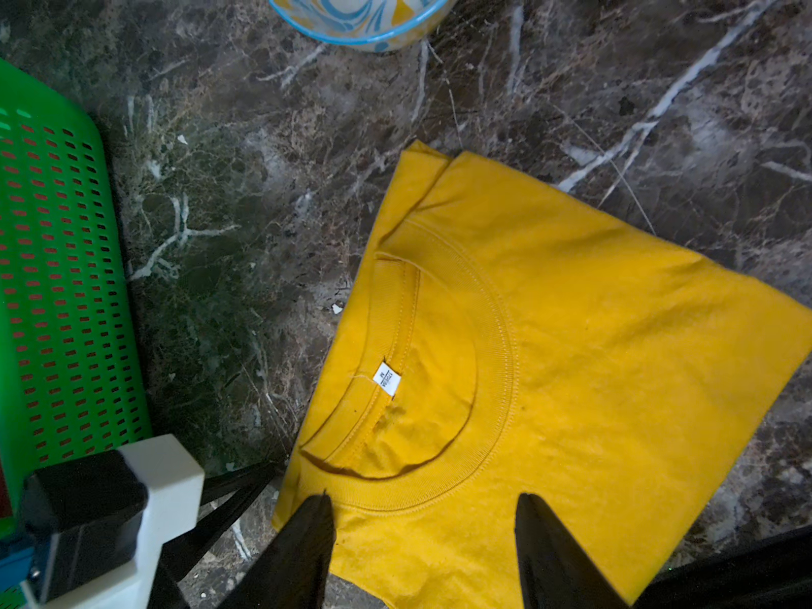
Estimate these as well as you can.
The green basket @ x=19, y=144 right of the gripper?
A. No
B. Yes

A.

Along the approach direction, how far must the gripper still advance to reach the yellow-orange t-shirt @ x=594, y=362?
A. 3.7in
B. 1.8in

A.

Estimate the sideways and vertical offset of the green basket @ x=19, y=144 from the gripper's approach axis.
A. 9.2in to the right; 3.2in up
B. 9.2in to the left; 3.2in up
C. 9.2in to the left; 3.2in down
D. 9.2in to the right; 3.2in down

B.

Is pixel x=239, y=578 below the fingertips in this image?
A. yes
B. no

A.

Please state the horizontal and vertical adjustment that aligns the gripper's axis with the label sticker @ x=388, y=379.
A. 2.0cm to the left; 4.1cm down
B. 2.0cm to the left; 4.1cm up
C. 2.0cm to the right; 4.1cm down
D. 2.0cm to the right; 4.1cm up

A.

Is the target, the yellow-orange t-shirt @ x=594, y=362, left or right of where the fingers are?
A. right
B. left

A.

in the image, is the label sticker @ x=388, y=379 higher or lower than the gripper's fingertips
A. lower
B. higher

B.

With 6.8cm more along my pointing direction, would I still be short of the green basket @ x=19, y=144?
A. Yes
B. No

A.

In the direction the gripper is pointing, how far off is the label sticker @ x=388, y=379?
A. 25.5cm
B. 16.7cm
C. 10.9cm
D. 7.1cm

C.

